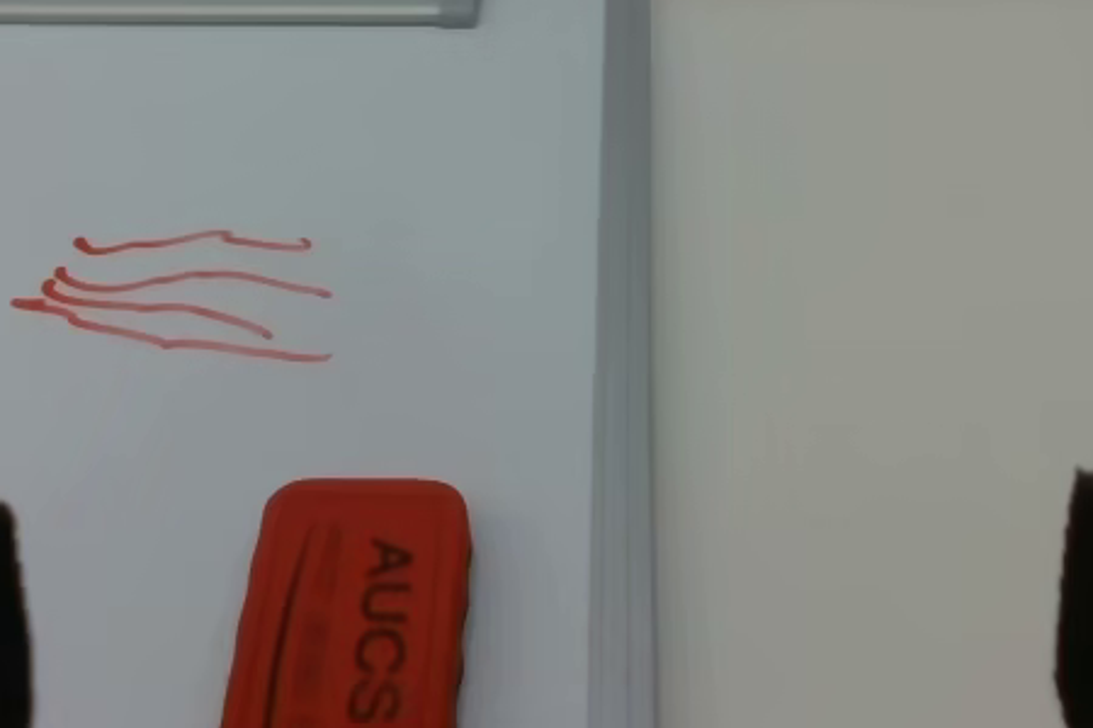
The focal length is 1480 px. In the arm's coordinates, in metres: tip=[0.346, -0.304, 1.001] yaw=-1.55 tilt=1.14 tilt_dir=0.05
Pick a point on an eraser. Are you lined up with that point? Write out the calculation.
Eraser: at (346, 629)
Where the gripper would land if lowered vertically: below the image
Offset right in the image ≈ -0.050 m
Offset up in the image ≈ 0.117 m
Image right, in the arm's axes = (cos(yaw), sin(yaw)) = (cos(-1.55), sin(-1.55)) = (0.021, -1.000)
Image up, in the arm's axes = (-sin(yaw), cos(yaw)) = (1.000, 0.021)
Move = offset right × image right + offset up × image up = -0.050 × (0.021, -1.000) + 0.117 × (1.000, 0.021) = (0.116, 0.052) m
Goal = tip + move = (0.346, -0.304) + (0.116, 0.052) = (0.462, -0.252) m
Length of the move = √(0.116² + 0.052²) = 0.127 m
Lined up (within 0.02 m)? 0.127 ≥ 0.02, so no
